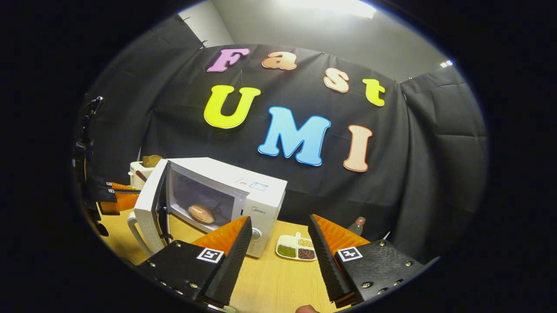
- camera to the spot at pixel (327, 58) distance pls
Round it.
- 74 cm
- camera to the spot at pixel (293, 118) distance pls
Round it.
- 73 cm
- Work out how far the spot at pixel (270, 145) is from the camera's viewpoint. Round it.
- 73 cm
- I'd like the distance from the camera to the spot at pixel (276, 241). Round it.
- 43 cm
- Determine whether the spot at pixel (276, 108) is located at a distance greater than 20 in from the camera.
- Yes
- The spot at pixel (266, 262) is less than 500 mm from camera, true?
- Yes
